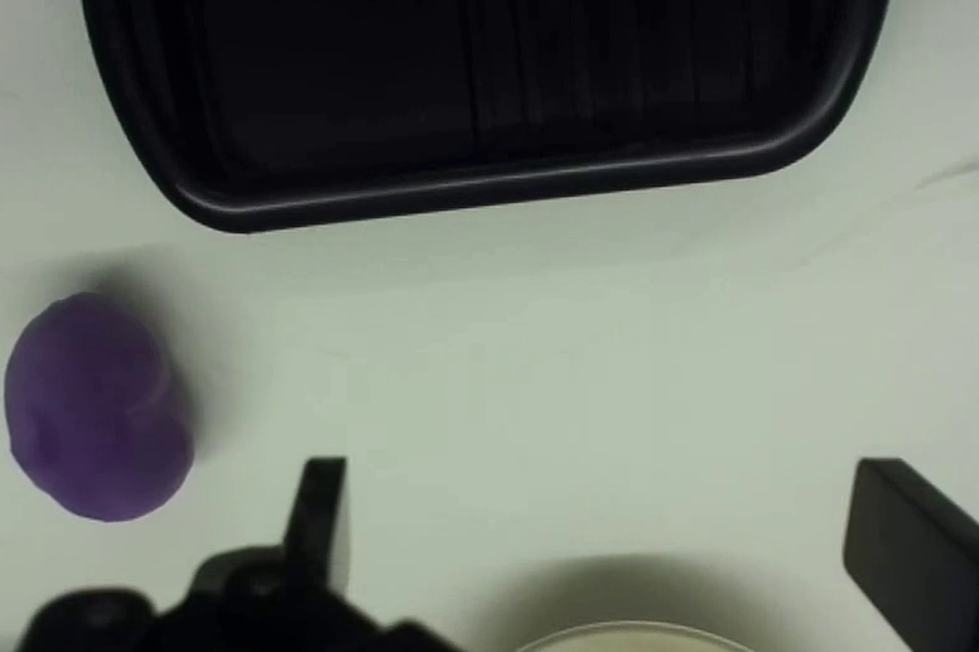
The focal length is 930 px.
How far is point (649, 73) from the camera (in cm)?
31.3
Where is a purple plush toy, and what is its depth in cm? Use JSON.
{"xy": [101, 444], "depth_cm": 33.8}
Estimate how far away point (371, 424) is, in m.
0.375
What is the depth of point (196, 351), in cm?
37.6
